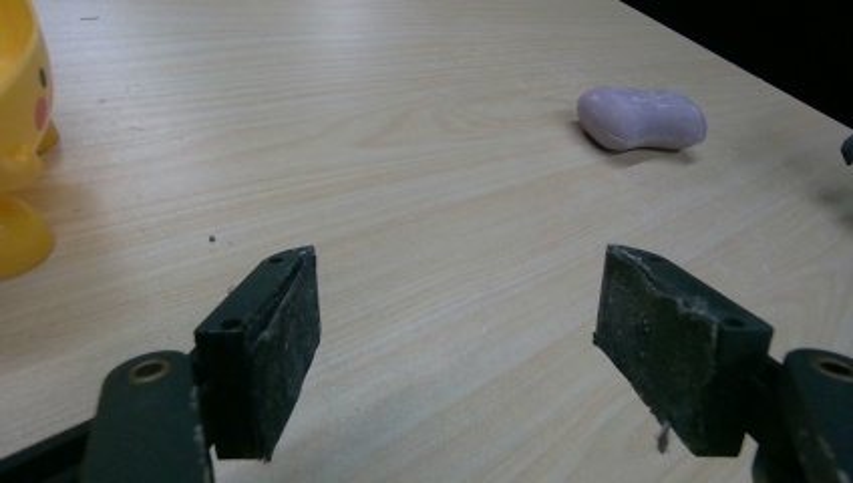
1. Verify: width of the purple soap bar > 80 mm?
no
2. What's the range from the camera to the purple soap bar? (in mm)
279 mm
